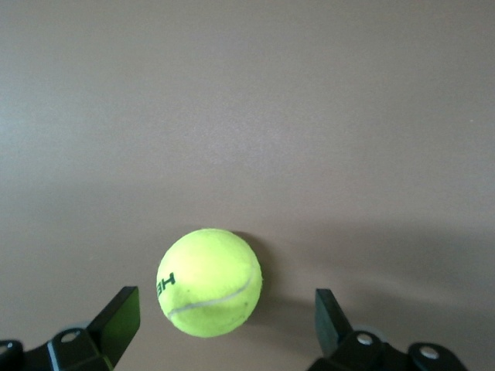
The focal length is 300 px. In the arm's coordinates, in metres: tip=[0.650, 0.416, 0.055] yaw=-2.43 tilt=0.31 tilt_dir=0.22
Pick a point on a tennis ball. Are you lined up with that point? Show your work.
Tennis ball: at (209, 276)
Where the gripper would land: (229, 295)
Error right in the picture ≈ -0.009 m
Error up in the picture ≈ 0.011 m
Picture right, in the arm's axes = (cos(yaw), sin(yaw)) = (cos(-2.43), sin(-2.43)) = (-0.757, -0.653)
Picture up, in the arm's axes = (-sin(yaw), cos(yaw)) = (0.653, -0.757)
Move = error right × picture right + error up × picture up = -0.009 × (-0.757, -0.653) + 0.011 × (0.653, -0.757) = (0.014, -0.002) m
Goal = tip + move = (0.650, 0.416) + (0.014, -0.002) = (0.664, 0.414) m
Distance to move = √(0.014² + (-0.002)²) = 0.014 m
Lined up (within 0.02 m)? 0.014 < 0.02, so yes
